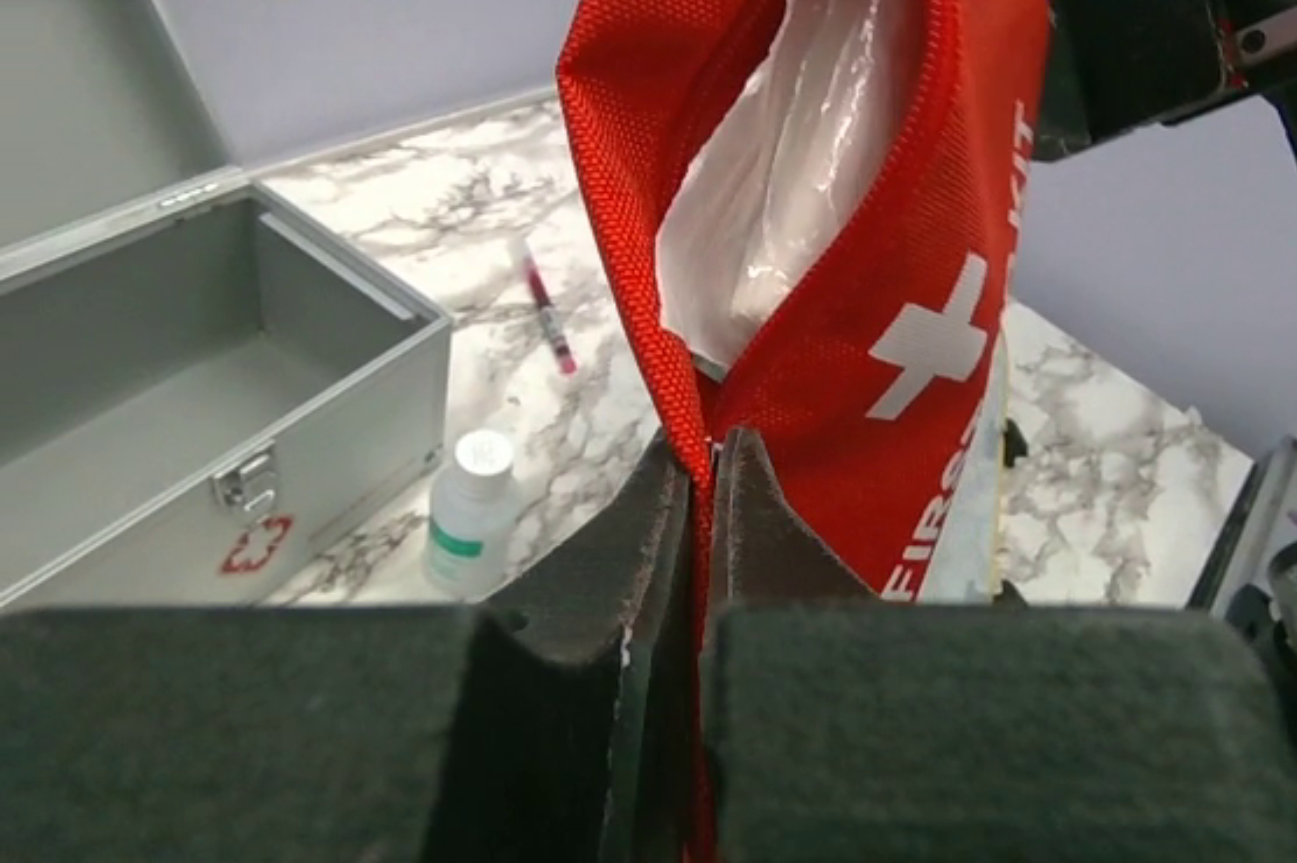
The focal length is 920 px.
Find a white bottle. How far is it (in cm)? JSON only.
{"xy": [474, 495], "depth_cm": 44.6}
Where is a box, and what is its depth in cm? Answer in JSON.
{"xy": [225, 381], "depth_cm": 54.9}
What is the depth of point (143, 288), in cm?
49.1
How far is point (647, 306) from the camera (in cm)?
13.3
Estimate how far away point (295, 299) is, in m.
0.538
